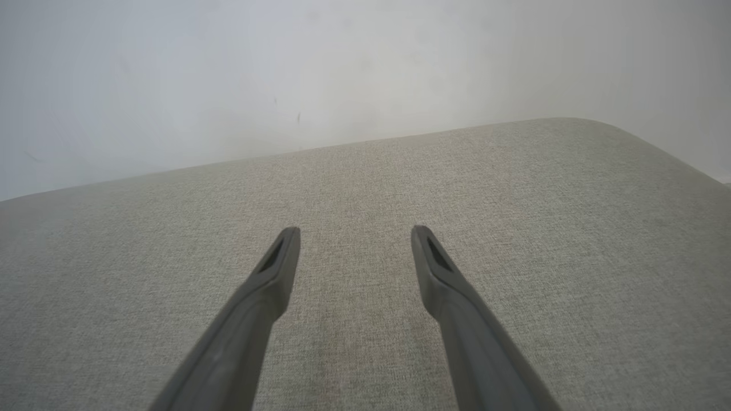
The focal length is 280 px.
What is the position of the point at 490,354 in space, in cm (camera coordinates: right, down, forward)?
(2.7, 3.2, 6.0)

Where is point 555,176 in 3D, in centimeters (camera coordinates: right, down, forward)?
(16.3, -2.5, 23.6)

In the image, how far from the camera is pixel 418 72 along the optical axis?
1.440 ft

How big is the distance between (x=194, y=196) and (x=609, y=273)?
1.107ft

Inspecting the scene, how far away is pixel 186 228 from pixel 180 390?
0.697 ft

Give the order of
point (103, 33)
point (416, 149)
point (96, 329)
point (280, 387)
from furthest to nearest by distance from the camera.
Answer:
point (103, 33)
point (416, 149)
point (96, 329)
point (280, 387)

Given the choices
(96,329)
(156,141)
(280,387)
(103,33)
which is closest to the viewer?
(280,387)

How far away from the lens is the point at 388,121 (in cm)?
48.2

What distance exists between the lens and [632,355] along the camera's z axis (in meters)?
0.12

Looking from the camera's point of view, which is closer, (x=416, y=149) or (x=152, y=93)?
(x=416, y=149)

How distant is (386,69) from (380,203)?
0.30 meters

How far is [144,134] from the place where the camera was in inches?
19.04

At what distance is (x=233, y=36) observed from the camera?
1.328 ft

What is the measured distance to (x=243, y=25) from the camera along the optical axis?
1.305 feet

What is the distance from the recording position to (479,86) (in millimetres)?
451

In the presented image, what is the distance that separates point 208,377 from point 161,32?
1.720 feet

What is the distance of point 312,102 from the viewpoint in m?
0.46

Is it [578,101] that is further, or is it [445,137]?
[578,101]

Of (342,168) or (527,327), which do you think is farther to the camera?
(342,168)

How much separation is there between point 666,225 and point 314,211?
25.1 cm

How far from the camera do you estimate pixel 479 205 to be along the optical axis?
0.700 feet

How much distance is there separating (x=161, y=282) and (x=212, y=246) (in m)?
0.04

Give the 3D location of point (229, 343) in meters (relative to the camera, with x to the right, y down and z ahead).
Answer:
(-0.030, 0.031, 0.062)
